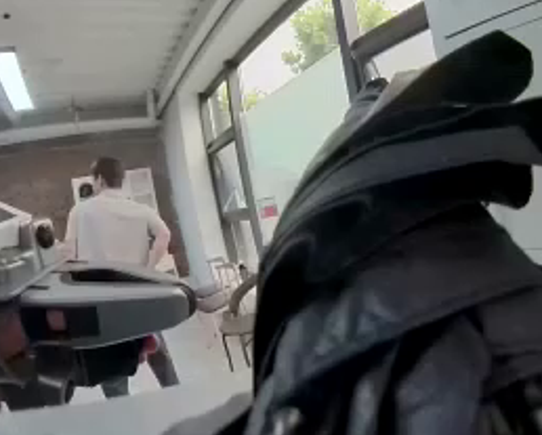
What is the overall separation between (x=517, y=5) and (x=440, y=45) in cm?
18.3

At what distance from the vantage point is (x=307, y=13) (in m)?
2.160

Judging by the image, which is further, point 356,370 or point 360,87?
point 360,87

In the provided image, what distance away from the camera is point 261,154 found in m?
3.045

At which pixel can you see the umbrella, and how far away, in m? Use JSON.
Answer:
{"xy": [412, 307], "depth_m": 0.069}

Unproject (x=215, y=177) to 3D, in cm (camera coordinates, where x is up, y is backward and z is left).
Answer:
(48.5, -410.8, 69.2)

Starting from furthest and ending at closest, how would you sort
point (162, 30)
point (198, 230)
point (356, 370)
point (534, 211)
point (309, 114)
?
point (198, 230) → point (162, 30) → point (309, 114) → point (534, 211) → point (356, 370)

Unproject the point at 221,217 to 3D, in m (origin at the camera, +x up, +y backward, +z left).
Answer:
(-0.001, -4.114, 0.607)

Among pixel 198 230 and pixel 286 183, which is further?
pixel 198 230

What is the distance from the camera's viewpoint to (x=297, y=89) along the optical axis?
7.797ft

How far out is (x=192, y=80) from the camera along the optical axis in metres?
3.702

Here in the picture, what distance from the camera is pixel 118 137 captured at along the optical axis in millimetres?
4500

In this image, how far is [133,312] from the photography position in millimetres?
204

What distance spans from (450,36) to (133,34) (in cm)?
334.1

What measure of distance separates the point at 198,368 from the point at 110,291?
2.765 metres

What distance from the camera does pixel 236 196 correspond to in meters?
3.689

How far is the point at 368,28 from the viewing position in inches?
66.08

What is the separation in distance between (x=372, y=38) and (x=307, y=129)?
886 millimetres
